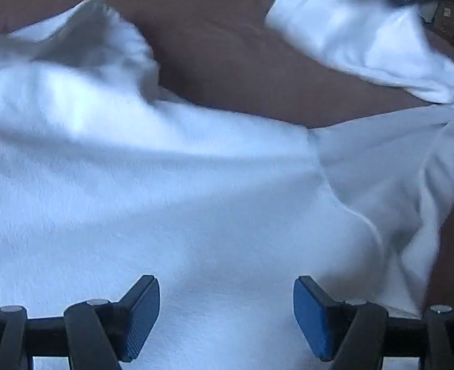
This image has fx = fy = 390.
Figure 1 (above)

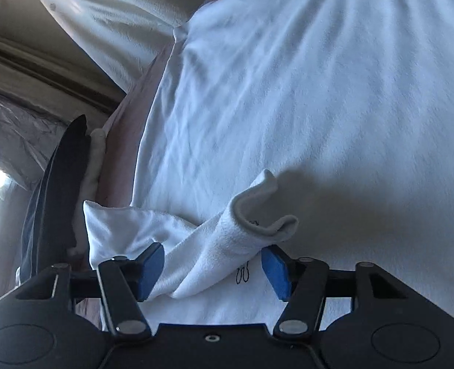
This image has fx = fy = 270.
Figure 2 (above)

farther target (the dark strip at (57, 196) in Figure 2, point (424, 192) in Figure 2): the dark strip at (57, 196) in Figure 2
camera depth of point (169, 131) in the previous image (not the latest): 23.7 centimeters
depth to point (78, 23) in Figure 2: 73.3 centimeters
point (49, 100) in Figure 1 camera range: 23.3 centimeters
